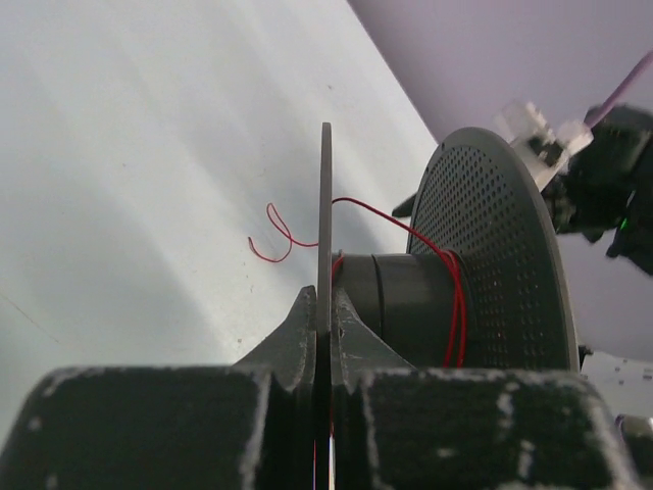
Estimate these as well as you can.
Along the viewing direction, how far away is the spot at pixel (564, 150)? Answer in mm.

318 mm

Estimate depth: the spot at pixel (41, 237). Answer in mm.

350 mm

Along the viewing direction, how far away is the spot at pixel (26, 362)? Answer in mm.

319 mm

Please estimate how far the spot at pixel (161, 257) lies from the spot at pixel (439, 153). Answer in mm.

303 mm

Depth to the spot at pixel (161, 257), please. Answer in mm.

404 mm

